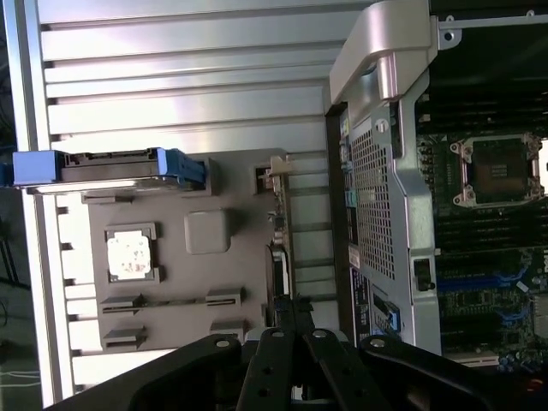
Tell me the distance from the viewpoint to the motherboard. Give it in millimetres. 352
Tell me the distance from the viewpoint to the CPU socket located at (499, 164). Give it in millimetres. 352
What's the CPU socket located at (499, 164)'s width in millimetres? 81
